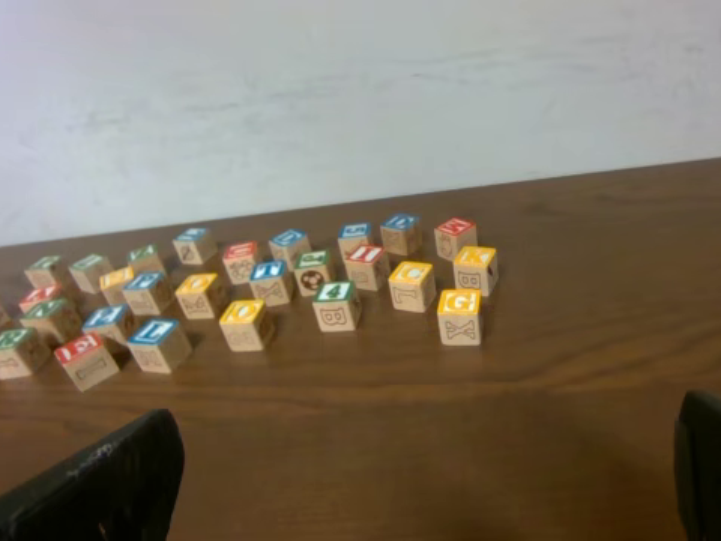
<question>Trimming a strip off just one side edge, which side, left or right, would you crop to cut out the wooden block at (x=17, y=353) but keep the wooden cube at (x=247, y=325)?
(A) left (B) right</question>
<answer>A</answer>
<question>Suppose a grasp at the current spot misses the wooden cube at (x=247, y=325). Seen from the camera, which side of the wooden cube at (x=247, y=325) did the empty grasp land on, right or left?
(A) left (B) right</question>
<answer>B</answer>
<question>As the camera sees it, are both 'the gripper isn't left of the wooden block at (x=17, y=353)' and 'the wooden block at (x=17, y=353) isn't right of the gripper' true?
(A) yes (B) no</question>
<answer>A</answer>
